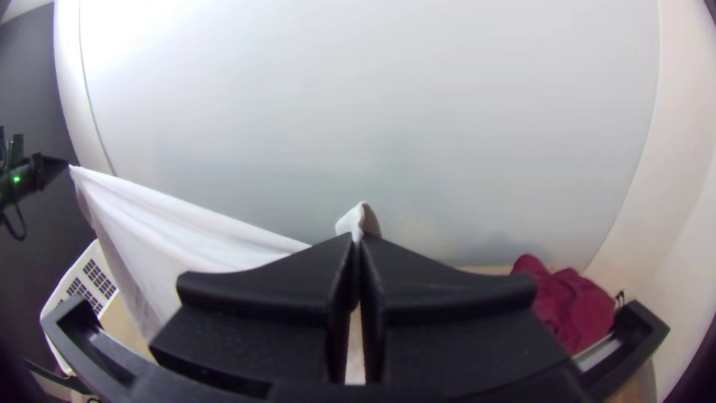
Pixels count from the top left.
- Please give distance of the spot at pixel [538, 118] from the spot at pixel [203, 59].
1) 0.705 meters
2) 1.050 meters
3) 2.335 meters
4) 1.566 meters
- 1) 0.705 meters
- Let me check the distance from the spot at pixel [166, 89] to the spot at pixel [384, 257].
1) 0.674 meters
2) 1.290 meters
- 1) 0.674 meters
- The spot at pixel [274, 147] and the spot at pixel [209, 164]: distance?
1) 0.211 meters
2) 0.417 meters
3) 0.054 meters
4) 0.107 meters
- 1) 0.211 meters
